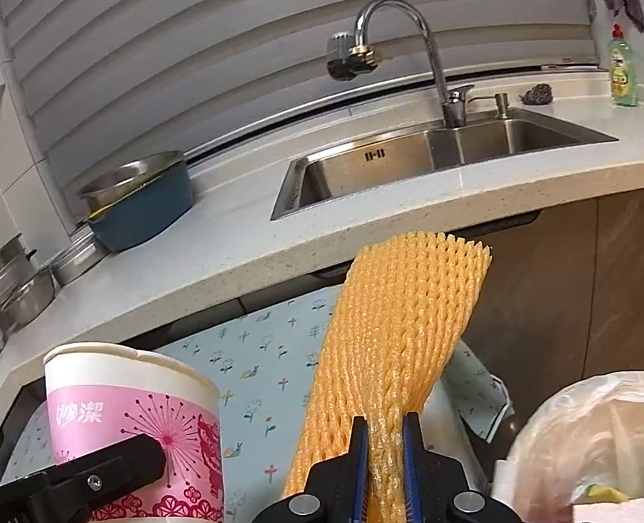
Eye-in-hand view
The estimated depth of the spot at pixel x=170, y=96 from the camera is 36.8 in.
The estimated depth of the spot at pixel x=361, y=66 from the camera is 24.9 in.
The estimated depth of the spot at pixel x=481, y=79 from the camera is 35.5 in.
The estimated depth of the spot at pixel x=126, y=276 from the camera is 25.3 in.
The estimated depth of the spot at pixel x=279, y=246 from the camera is 18.4 in.
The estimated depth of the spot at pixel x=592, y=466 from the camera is 9.9 in.
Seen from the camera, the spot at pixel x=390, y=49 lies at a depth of 35.4 in.
